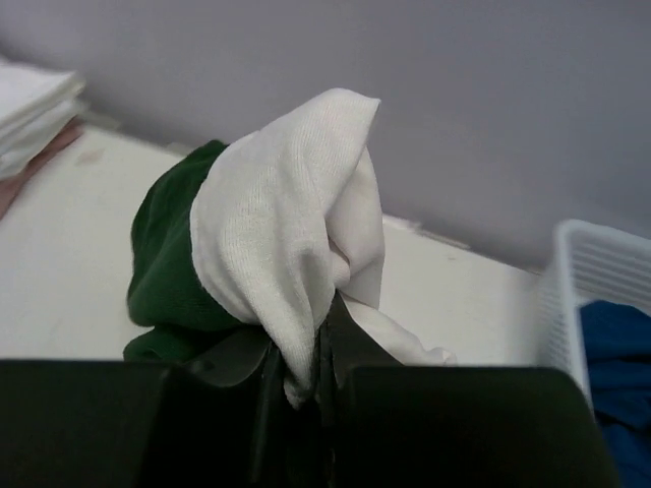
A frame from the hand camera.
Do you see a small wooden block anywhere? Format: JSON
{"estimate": false}

depth of the spot at pixel (x=574, y=208)
Give it in inches. Roughly is fine. Format: JSON
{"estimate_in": 19}

Find a white shirt. Give the pixel, then the depth in inches. Format: JSON
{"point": [275, 244], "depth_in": 4}

